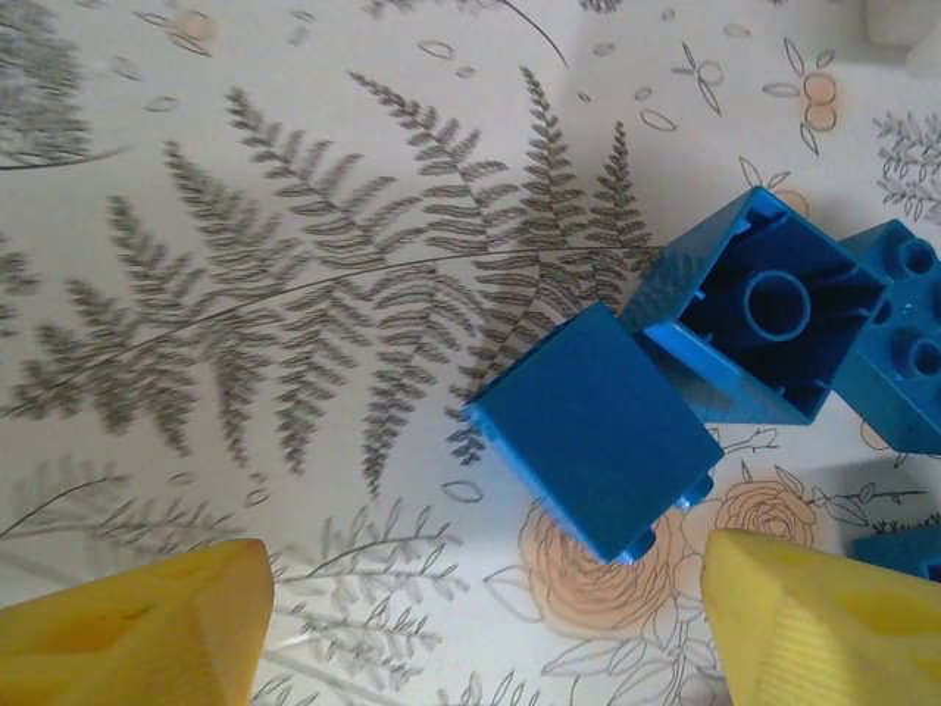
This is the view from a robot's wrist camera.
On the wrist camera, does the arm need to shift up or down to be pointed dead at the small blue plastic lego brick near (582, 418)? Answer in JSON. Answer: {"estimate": "up"}
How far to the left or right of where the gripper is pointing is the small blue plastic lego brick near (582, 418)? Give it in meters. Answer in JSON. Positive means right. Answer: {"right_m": 0.018}
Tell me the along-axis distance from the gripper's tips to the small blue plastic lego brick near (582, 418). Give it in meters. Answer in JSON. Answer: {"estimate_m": 0.021}
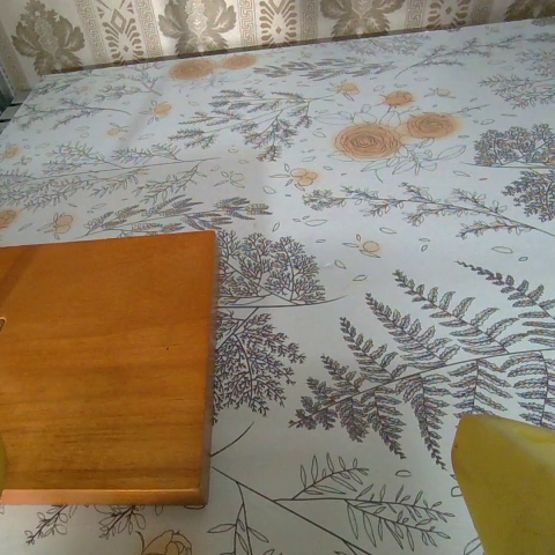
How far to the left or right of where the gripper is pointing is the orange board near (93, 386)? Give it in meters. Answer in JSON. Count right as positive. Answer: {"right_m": -0.050}
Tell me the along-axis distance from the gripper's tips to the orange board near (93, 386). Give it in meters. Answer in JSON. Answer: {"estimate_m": 0.067}
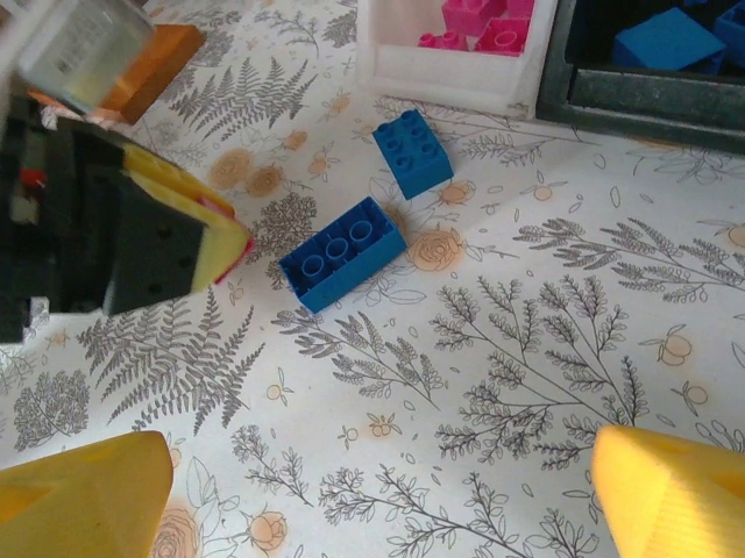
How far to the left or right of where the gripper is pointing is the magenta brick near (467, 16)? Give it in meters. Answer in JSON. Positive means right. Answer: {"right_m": 0.064}
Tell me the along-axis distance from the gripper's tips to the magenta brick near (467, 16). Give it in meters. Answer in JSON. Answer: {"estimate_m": 0.287}
